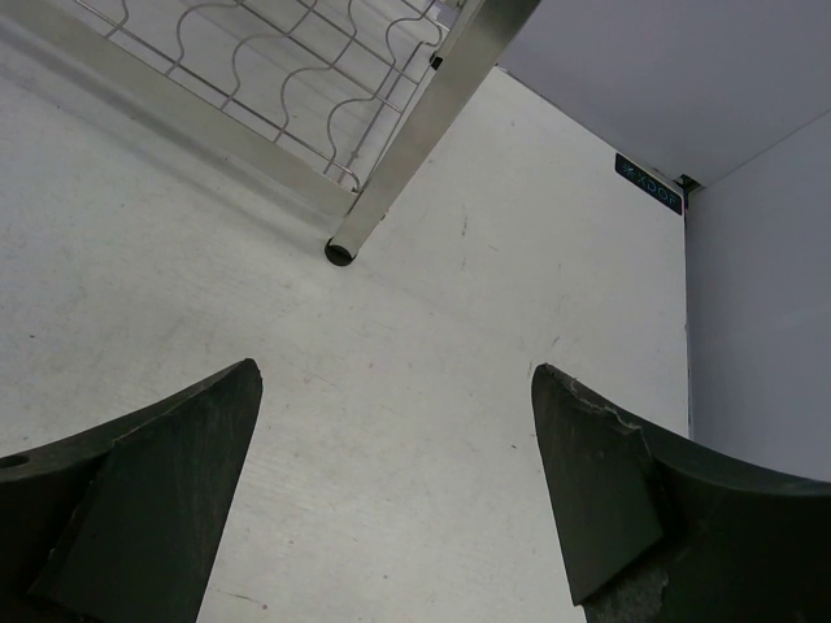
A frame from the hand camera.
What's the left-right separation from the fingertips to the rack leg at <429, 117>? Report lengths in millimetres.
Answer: 12 to the right
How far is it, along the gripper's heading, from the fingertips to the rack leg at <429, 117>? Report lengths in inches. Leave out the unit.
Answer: 7
